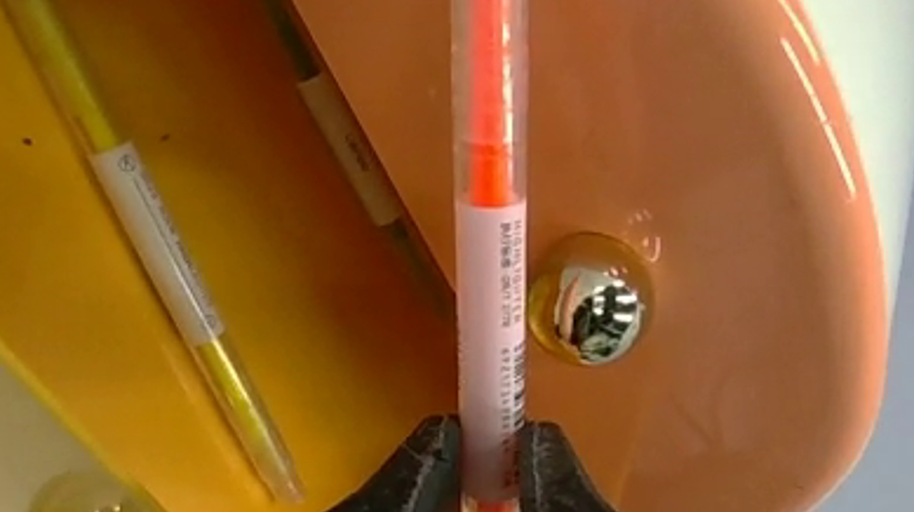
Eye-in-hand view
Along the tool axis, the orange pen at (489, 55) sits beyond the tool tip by 0.02 metres.
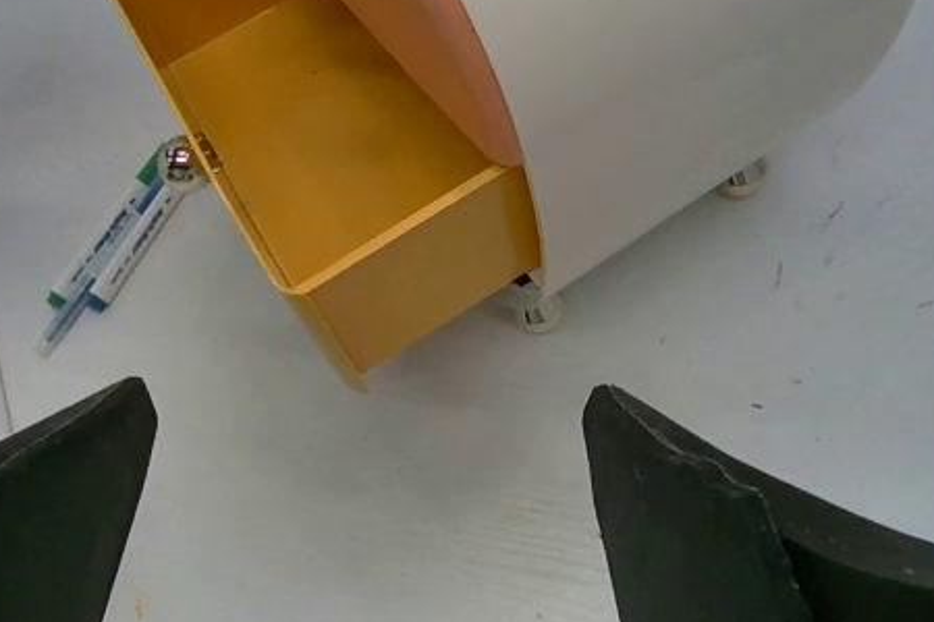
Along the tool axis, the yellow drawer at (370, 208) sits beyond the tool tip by 0.17 metres.
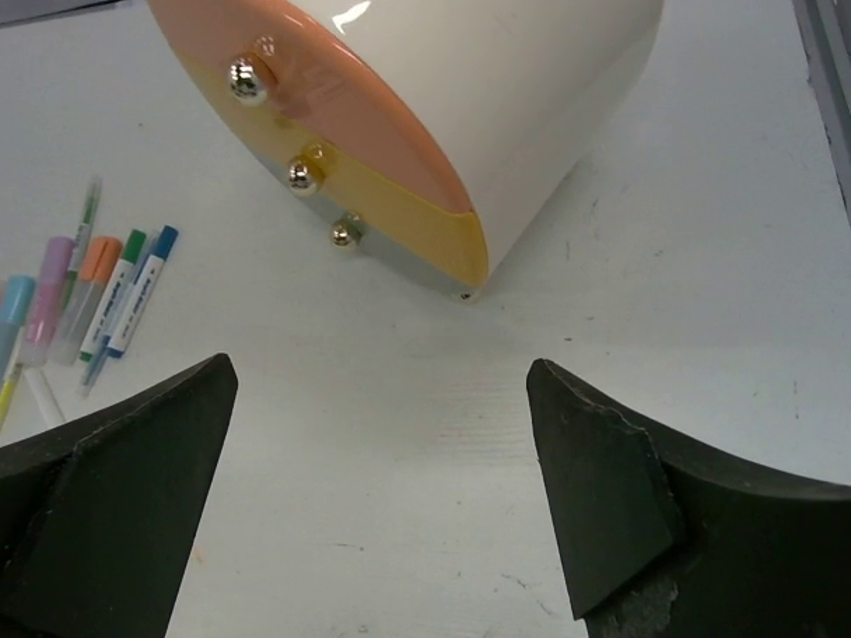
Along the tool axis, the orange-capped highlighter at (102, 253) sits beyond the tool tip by 0.26 metres.
